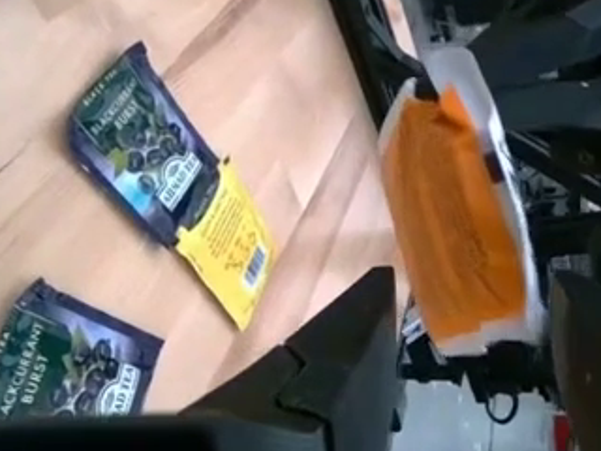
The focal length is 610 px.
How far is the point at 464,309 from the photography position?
12.1 cm

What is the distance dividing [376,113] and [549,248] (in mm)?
217

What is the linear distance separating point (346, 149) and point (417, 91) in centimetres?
37.8

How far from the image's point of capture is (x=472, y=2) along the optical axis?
3654 mm

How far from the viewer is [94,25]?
11.03 inches

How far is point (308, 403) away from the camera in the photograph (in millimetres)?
64

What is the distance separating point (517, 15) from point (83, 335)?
0.204 meters

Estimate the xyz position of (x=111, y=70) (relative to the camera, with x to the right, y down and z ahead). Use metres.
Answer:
(-0.081, -0.068, 0.284)

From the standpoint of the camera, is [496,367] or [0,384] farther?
[496,367]

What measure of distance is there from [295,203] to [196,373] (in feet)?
0.466

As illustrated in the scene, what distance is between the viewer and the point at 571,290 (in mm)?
89

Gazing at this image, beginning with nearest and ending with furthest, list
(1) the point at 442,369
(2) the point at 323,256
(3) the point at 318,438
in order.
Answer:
(3) the point at 318,438 → (2) the point at 323,256 → (1) the point at 442,369

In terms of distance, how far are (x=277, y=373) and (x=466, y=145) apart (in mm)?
62

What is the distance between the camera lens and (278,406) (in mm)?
64

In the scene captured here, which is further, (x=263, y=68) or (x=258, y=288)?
(x=263, y=68)

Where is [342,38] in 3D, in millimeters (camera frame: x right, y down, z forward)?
(36, -158, 510)

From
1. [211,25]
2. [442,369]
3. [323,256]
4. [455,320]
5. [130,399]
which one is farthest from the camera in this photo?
[442,369]

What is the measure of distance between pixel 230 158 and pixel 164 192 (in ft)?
0.203

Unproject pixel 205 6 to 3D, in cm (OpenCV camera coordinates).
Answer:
(-5.2, -12.3, 35.0)

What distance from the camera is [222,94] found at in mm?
359

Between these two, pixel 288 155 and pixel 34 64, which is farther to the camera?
pixel 288 155

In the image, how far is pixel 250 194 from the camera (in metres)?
0.375

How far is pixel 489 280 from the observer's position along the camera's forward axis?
11.5 centimetres
